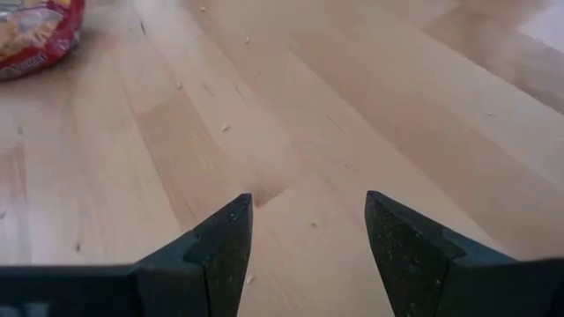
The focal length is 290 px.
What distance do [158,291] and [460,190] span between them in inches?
6.71

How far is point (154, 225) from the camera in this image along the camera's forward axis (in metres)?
0.183

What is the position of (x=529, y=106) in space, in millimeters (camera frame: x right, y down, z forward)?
(159, -33, 182)

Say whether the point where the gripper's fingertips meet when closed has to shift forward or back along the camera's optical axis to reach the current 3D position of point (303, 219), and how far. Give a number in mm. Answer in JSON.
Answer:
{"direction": "forward", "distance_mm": 59}

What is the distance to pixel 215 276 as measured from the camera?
0.208ft

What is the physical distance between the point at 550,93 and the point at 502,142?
0.052 meters

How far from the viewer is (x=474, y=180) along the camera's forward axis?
16.3 cm

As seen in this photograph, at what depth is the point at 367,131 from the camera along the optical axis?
0.193m

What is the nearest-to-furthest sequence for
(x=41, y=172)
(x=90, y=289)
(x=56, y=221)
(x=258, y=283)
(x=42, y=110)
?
(x=90, y=289) < (x=258, y=283) < (x=56, y=221) < (x=41, y=172) < (x=42, y=110)

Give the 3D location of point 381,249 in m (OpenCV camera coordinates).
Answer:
(0.032, 0.029, 0.091)

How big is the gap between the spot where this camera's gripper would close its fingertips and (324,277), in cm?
6.2

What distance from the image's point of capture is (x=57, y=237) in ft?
0.625

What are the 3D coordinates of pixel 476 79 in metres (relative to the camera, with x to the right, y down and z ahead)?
(0.137, -0.055, 0.199)

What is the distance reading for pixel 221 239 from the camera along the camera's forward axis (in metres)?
0.069

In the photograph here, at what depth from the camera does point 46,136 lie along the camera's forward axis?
0.244 m

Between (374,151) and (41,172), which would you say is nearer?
(374,151)

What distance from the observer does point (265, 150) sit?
0.650 feet

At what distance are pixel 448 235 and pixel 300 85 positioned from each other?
0.569 feet

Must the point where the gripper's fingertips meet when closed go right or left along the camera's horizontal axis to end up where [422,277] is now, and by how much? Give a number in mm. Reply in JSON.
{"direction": "right", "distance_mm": 24}

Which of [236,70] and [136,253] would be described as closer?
[136,253]

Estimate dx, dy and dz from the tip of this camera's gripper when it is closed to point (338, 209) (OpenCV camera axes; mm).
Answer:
(23, 11, 59)

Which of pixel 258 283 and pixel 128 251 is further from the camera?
pixel 128 251

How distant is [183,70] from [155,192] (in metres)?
0.119

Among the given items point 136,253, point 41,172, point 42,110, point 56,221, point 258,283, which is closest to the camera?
point 258,283

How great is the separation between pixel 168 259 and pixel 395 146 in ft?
0.522

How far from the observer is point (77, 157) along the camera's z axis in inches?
8.85

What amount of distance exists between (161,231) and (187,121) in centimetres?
8.7
